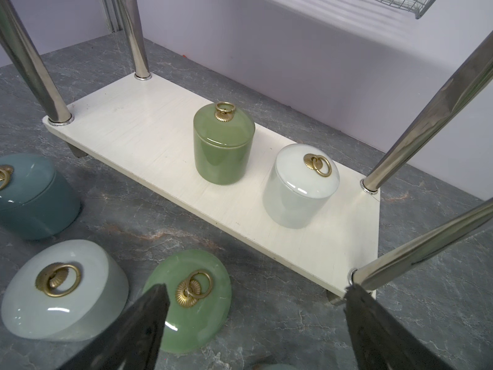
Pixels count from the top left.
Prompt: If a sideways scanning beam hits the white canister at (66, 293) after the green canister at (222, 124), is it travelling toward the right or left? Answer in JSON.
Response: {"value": "left"}

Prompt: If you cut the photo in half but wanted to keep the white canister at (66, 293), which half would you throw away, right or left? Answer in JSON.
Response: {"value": "right"}

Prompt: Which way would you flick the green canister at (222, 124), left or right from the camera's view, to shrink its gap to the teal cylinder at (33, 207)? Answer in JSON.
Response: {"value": "left"}

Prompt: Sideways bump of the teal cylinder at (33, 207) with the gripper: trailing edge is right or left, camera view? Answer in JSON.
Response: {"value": "right"}

